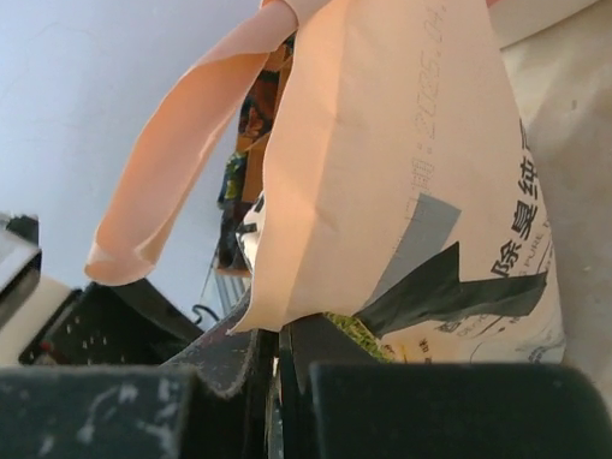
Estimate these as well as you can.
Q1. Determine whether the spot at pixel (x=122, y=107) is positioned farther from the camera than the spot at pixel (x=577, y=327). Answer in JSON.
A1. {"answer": true}

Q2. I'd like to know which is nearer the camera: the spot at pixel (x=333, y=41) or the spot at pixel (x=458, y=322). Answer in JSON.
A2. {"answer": "spot at pixel (x=333, y=41)"}

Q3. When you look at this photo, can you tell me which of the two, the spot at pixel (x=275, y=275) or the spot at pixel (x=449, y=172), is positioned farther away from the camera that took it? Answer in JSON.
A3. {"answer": "spot at pixel (x=449, y=172)"}

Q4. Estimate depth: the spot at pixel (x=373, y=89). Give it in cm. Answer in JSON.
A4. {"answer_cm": 10.5}

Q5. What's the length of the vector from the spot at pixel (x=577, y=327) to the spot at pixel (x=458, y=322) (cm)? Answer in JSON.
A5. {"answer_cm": 11.7}

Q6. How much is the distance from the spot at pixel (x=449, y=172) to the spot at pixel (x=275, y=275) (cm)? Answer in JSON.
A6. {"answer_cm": 5.5}

